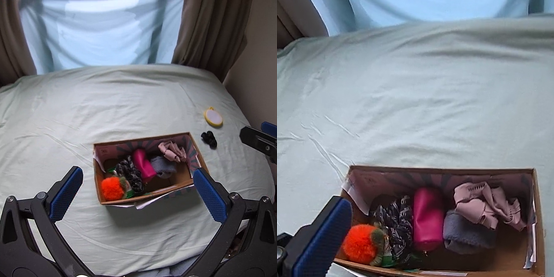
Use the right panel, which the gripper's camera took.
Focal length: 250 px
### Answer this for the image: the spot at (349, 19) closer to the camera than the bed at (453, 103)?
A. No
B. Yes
A

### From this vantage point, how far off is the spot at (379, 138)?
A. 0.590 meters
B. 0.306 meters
A

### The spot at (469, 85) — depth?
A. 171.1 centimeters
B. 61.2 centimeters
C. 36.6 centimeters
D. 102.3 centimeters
B

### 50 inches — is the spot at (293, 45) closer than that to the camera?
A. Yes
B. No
A

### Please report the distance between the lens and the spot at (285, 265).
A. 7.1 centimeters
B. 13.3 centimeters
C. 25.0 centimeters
A

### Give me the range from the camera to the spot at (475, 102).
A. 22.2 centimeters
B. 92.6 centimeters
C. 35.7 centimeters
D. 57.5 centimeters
D

